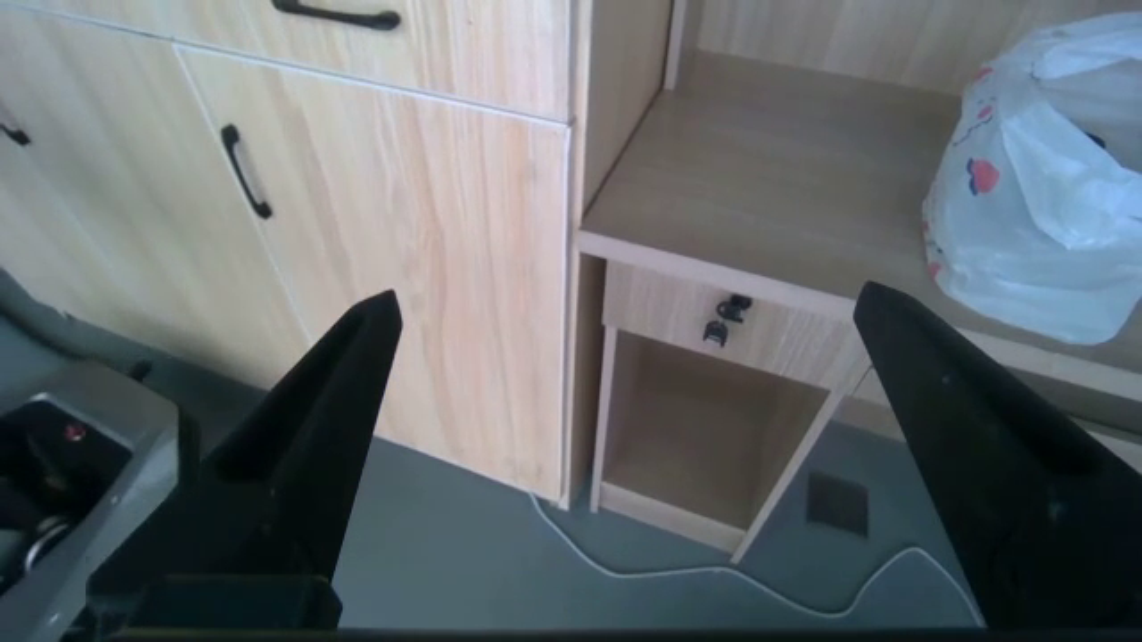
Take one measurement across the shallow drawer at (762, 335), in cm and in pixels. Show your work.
Actual span ≈ 26.3 cm
Endpoints: (608, 294), (849, 359)
Span in pixels = √((849 − 608)² + (359 − 294)²) = 250 px
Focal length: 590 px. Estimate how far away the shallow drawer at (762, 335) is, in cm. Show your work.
Distance = focal length × actual span / span in pixels = 590 × 26.3 / 250 = 62.1 cm
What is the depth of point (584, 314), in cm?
71.8
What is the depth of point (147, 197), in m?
0.813
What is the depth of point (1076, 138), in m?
0.416
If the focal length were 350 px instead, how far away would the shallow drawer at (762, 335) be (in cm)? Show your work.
Distance = focal length × actual span / span in pixels = 350 × 26.3 / 250 = 36.8 cm
